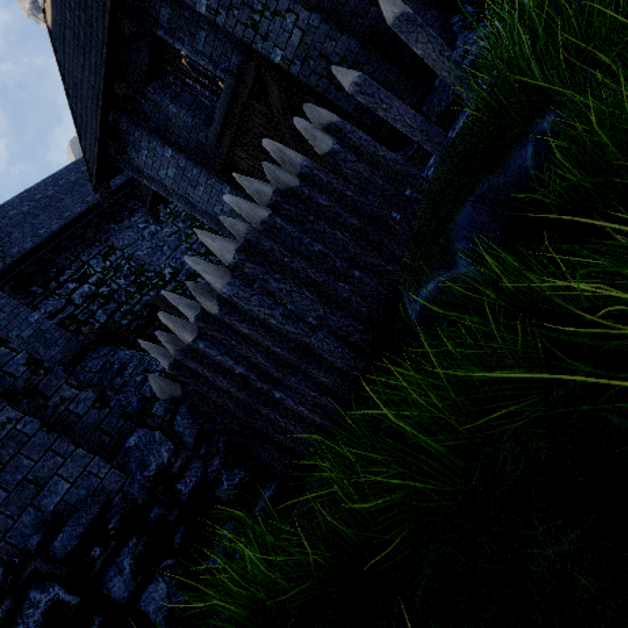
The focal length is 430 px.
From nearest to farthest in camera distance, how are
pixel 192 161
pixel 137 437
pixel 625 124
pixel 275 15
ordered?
pixel 625 124, pixel 137 437, pixel 275 15, pixel 192 161

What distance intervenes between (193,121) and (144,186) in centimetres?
631

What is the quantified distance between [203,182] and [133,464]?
6966 mm

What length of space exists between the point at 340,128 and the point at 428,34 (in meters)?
1.40

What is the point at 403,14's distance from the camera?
179 inches

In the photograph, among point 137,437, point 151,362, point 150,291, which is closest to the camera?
point 137,437

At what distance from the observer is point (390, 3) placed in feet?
14.9

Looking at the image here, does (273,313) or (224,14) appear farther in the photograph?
(224,14)

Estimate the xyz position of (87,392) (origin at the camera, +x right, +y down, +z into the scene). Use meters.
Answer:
(-2.39, 0.82, 4.52)

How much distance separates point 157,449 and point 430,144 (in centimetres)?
437

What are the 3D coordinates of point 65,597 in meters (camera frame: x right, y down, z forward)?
(-1.91, 2.18, 3.34)

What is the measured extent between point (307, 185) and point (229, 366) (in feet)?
6.70

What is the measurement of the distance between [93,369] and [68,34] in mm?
7480

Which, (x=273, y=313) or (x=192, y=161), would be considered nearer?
(x=273, y=313)

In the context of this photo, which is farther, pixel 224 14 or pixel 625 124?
pixel 224 14

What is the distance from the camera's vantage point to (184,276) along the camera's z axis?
2122 cm

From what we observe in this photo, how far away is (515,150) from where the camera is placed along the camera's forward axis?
9.48 feet

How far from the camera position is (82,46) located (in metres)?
8.75

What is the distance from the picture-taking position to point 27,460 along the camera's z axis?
3791 millimetres

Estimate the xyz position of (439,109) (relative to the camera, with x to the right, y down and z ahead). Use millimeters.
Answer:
(1948, -3200, 6784)

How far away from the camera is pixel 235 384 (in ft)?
15.3

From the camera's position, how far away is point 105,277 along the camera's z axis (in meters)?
19.3

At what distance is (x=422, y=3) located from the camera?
7.43 m
